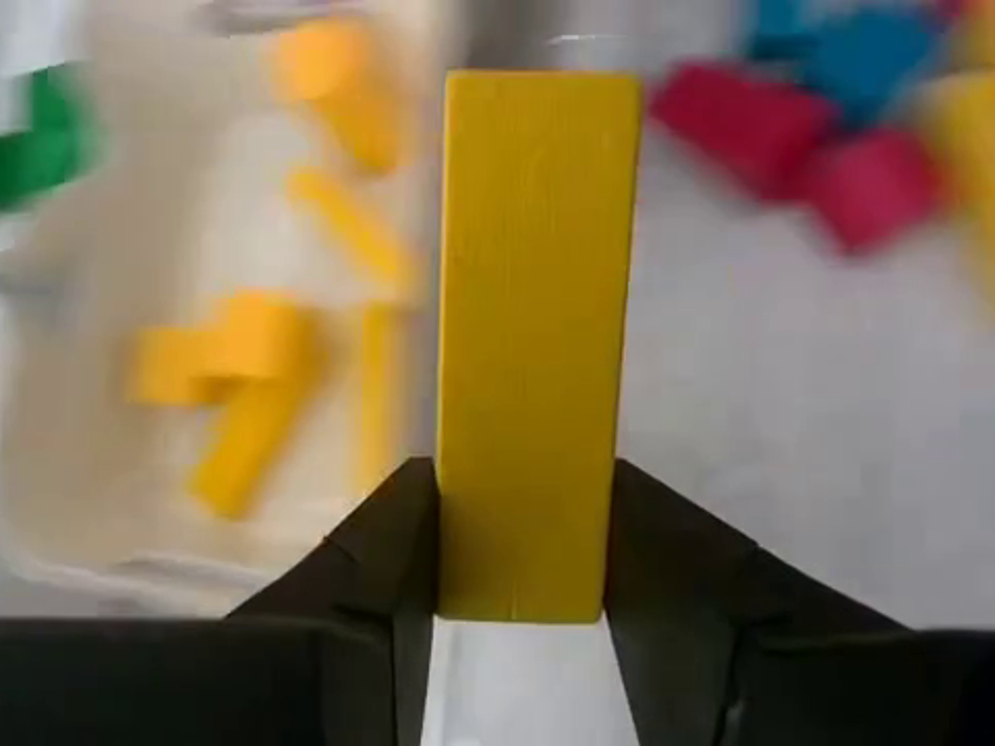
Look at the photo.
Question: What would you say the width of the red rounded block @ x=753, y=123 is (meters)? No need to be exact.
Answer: 0.03 meters.

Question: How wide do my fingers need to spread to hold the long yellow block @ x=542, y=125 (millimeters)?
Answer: 24 millimeters.

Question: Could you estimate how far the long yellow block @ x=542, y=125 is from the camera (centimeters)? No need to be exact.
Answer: 8 centimeters.

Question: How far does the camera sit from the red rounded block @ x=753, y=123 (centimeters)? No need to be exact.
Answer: 22 centimeters.

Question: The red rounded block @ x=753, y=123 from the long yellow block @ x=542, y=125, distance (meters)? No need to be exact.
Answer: 0.17 meters.

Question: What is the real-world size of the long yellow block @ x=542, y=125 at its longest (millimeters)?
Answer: 73 millimeters.

